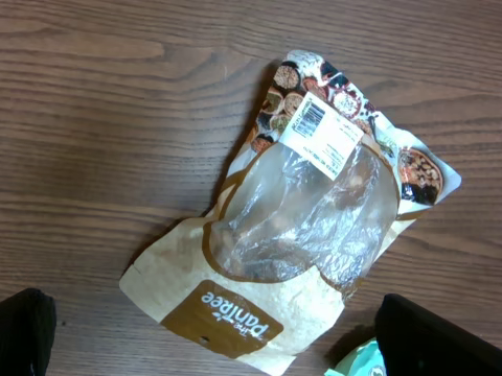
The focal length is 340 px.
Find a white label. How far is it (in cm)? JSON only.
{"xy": [321, 135], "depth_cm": 21.6}
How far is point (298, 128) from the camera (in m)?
0.216
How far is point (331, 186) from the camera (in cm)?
22.1
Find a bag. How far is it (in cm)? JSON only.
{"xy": [245, 280], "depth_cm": 22.1}
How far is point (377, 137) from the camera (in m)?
0.231
